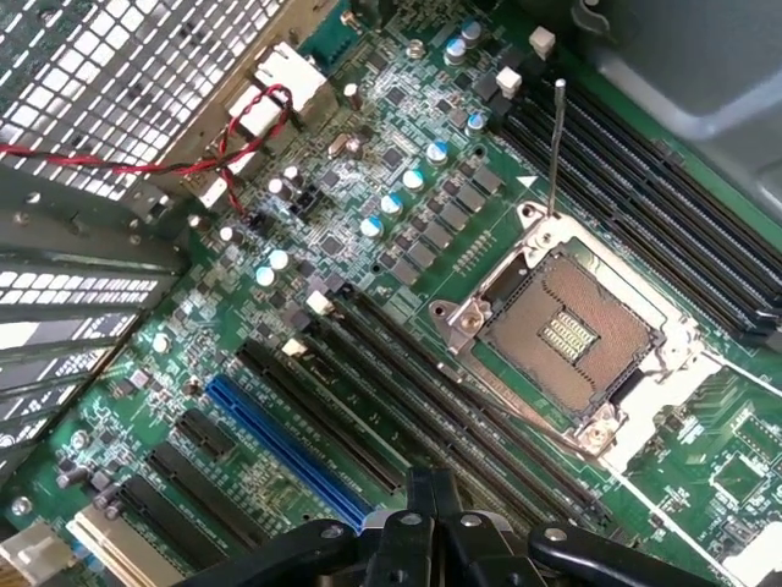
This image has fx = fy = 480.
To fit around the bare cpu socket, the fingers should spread 8.8 cm.
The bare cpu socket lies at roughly 20.4 cm from the camera.
